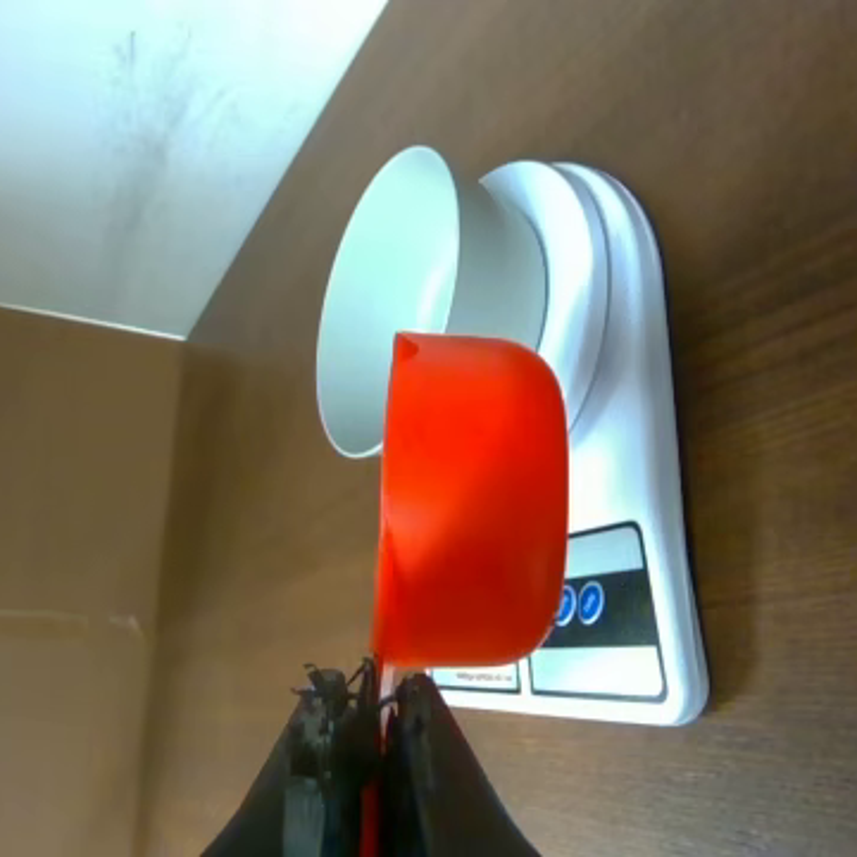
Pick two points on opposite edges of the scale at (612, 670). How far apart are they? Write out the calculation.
True size ≈ 19.9 cm
Edge pixels: (568, 715), (597, 171)
Apparent size = sqrt((597 - 568)^2 + (715 - 171)^2) = 545 px
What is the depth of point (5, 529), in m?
0.974
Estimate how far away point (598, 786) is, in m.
0.271
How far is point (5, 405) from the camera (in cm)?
101.9
